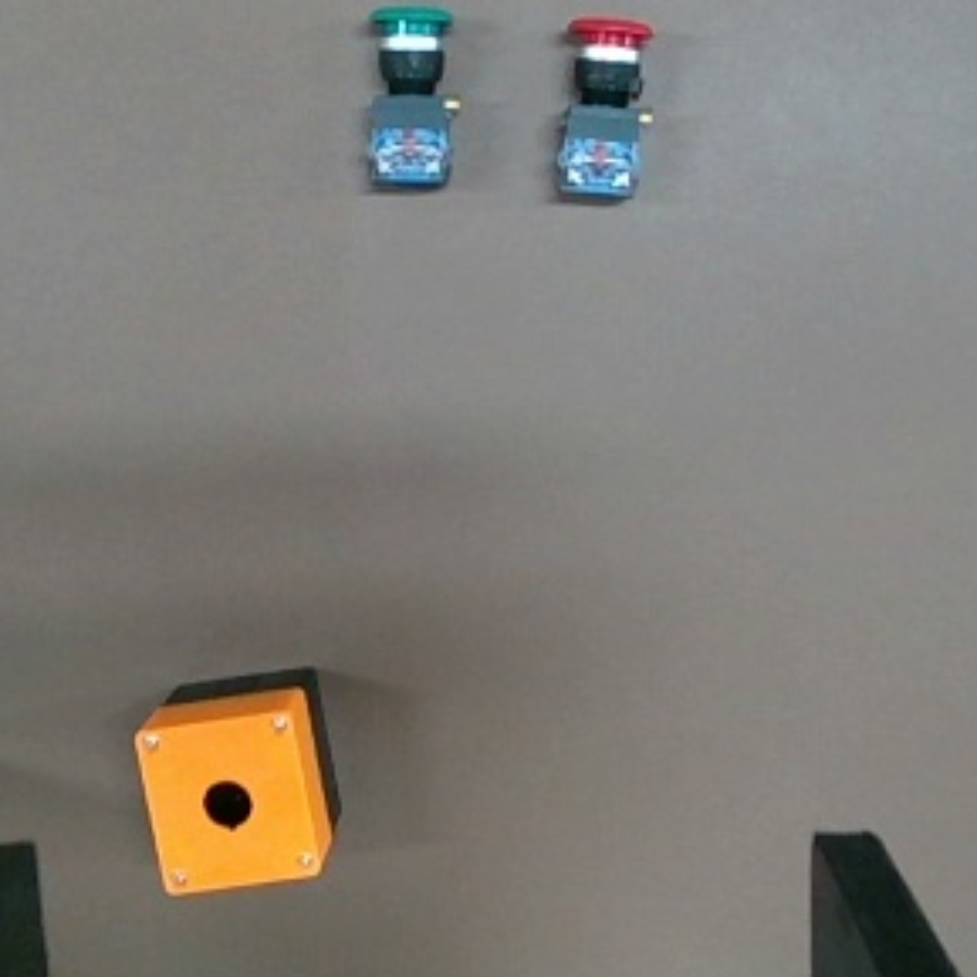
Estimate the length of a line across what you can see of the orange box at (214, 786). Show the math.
Real span ≈ 8.6 cm
Opposite edges: (147, 797), (334, 768)
Span in pixels = √((334 − 147)² + (797 − 768)²) = 189 px
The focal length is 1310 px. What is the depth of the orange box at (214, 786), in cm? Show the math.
Depth = focal length × real span / span in pixels = 1310 × 8.6 / 189 = 59.6 cm
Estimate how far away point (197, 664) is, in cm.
64.3
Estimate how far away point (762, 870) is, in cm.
64.7
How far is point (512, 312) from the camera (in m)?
0.62
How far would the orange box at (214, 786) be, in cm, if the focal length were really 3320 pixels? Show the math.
Depth = focal length × real span / span in pixels = 3320 × 8.6 / 189 = 151.1 cm
